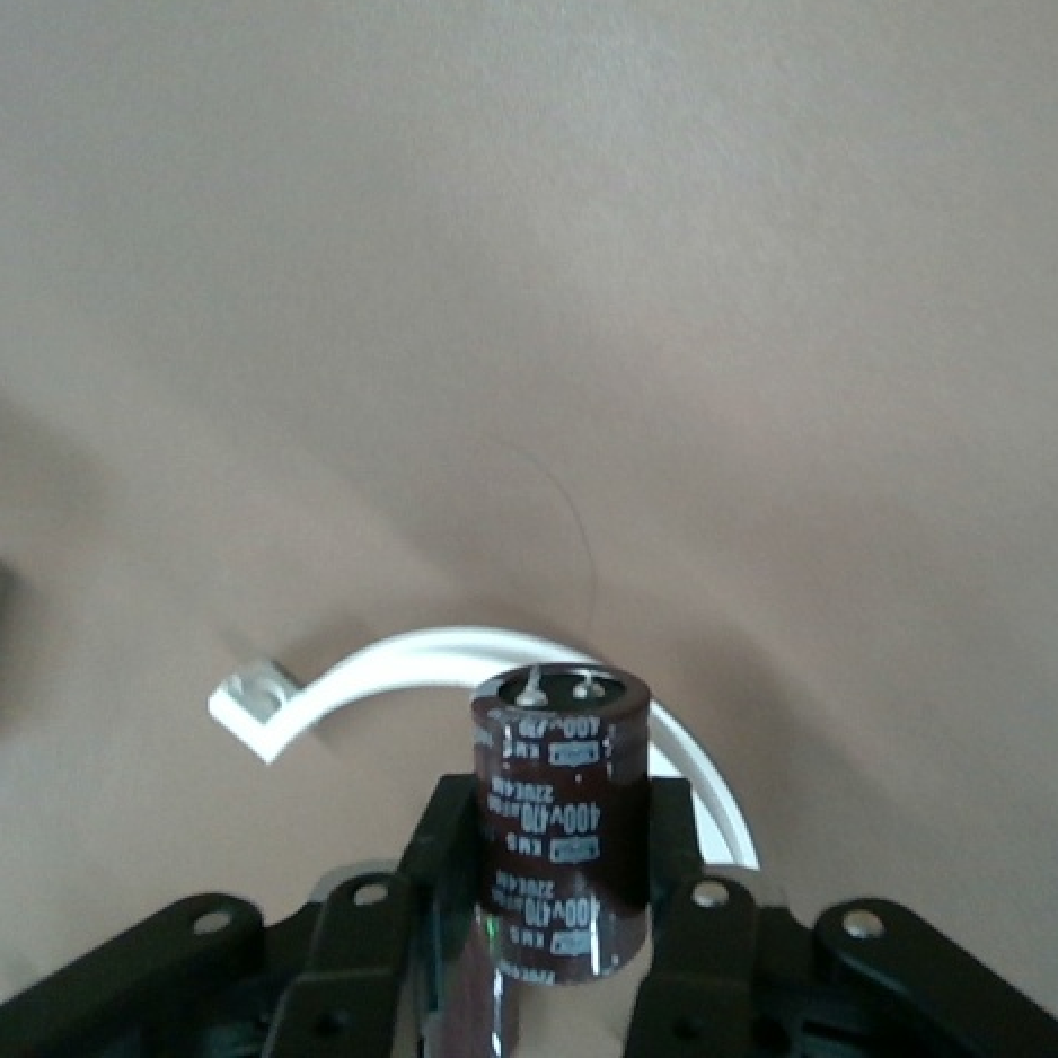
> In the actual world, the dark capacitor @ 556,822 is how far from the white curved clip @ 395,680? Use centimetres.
Roughly 11.1 cm.
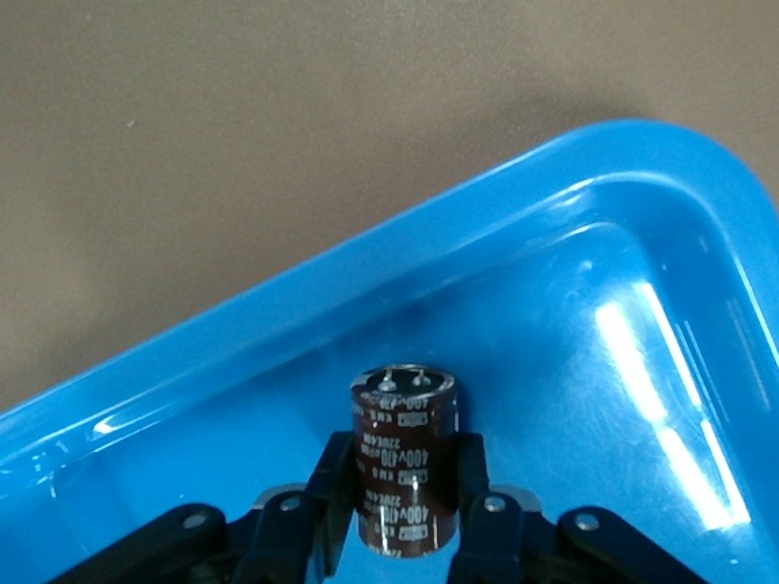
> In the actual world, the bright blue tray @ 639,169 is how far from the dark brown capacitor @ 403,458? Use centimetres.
Roughly 9.2 cm.
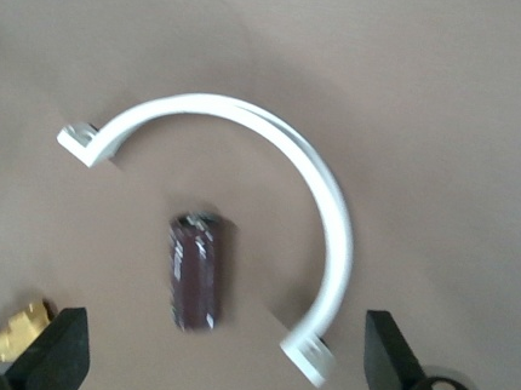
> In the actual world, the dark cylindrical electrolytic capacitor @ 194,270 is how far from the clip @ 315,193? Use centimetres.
Roughly 8.2 cm.
